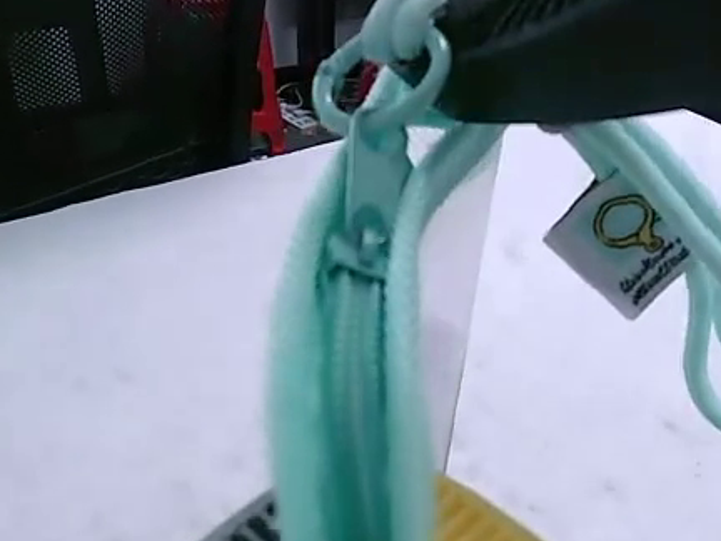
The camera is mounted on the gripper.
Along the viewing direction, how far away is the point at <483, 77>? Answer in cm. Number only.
13

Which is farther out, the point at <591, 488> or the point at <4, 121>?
point at <4, 121>

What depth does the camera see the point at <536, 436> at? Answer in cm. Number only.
35

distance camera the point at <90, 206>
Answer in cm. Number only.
49

